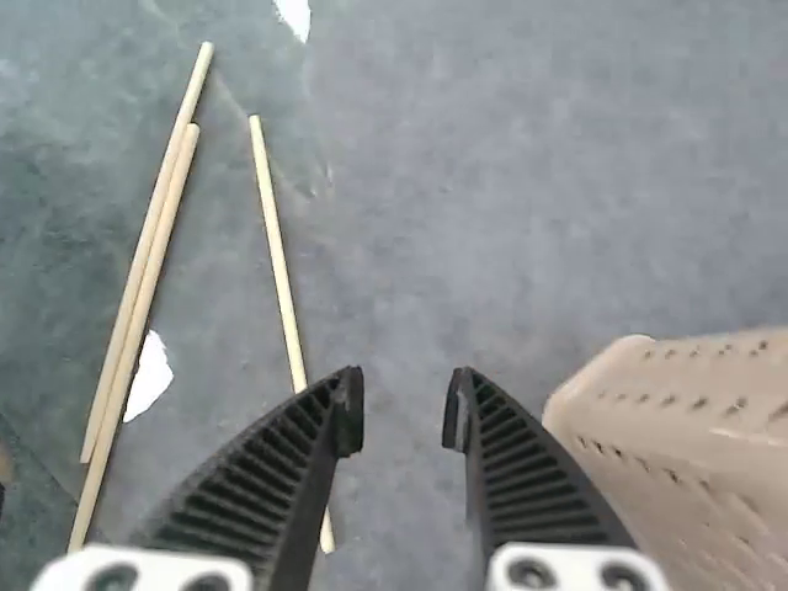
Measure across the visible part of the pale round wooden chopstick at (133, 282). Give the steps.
Real size ≈ 19.8 cm
Endpoints: (80, 460), (207, 42)
Size in pixels = sqrt((207 - 80)^2 + (460 - 42)^2) = 437 px
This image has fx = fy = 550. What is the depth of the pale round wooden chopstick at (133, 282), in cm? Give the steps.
Distance from the camera = focal length * real size / size in pixels = 550 * 19.8 / 437 = 24.9 cm
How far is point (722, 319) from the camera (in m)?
0.269
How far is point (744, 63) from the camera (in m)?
0.293
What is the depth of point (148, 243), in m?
0.249
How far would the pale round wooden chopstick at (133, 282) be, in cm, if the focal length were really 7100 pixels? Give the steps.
Distance from the camera = focal length * real size / size in pixels = 7100 * 19.8 / 437 = 321.7 cm
